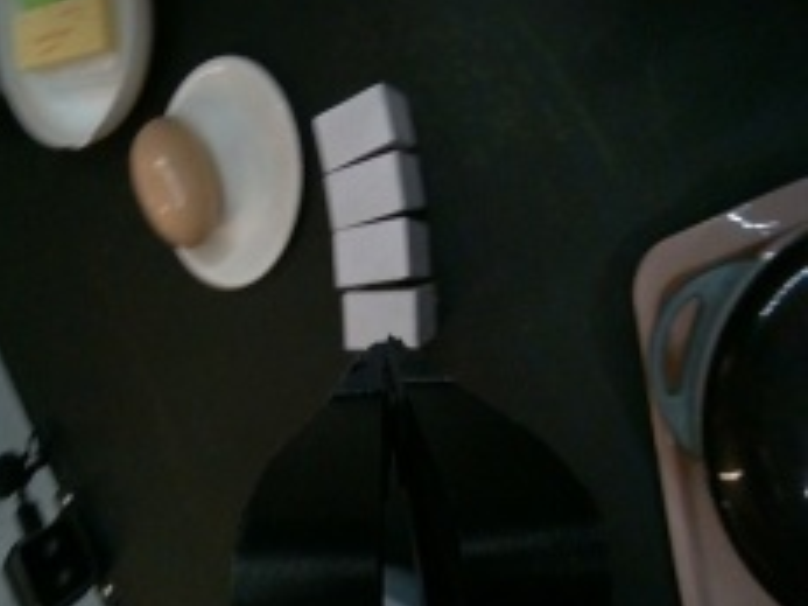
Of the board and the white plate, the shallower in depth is the board.
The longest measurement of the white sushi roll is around 5.0 cm.
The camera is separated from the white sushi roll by 27.2 cm.
